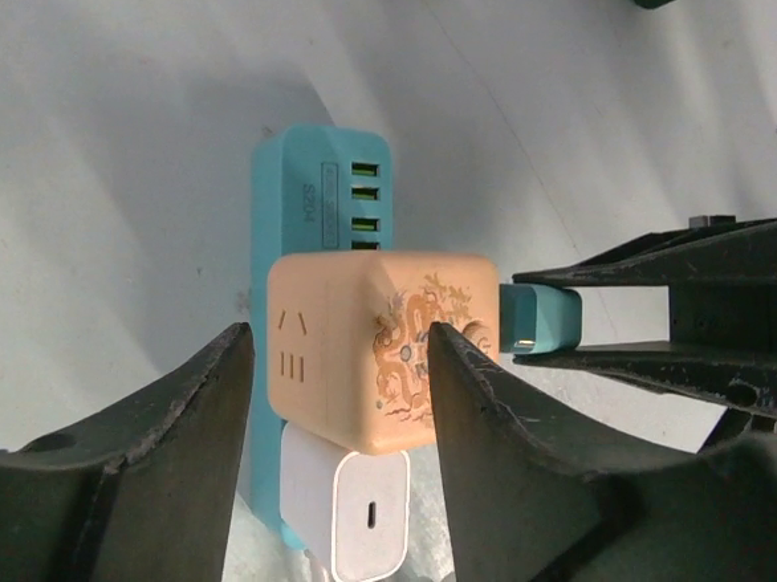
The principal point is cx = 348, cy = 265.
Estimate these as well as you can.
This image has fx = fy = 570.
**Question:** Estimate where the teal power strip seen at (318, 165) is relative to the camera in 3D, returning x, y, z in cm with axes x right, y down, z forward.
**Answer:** -1.1, -3.7, 21.4

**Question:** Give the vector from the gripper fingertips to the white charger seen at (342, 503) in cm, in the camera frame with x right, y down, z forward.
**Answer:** 0.1, 5.3, 1.8

